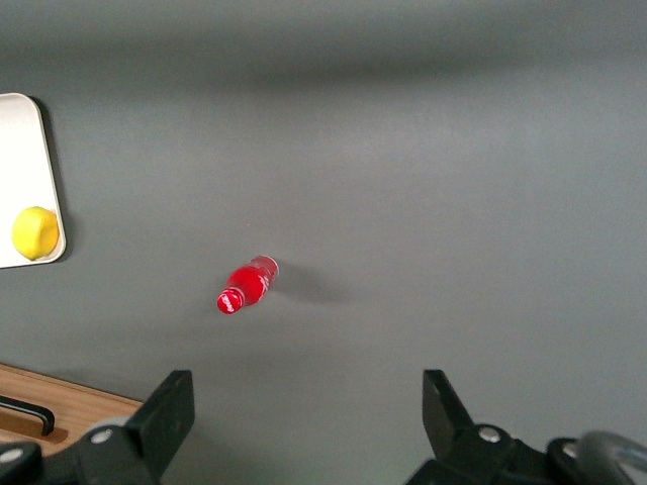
Please tell me the depth of the spot at pixel (436, 343) as seen from the camera. A rough figure will do. Spell it out. sixty-four centimetres
Which one is more in the foreground, the spot at pixel (160, 44) or the spot at pixel (350, 462)? the spot at pixel (160, 44)
From where this photo was taken, how far away is the spot at pixel (186, 61)? A rough figure will do. Spell it out. fifty-nine centimetres
What's the distance from my viewpoint to the spot at pixel (111, 227)? A rough figure will do. Spell it out. sixty-three centimetres
Next, the distance between the spot at pixel (436, 343) and the spot at pixel (160, 44). A rough figure will do. Spell it out. sixty-two centimetres
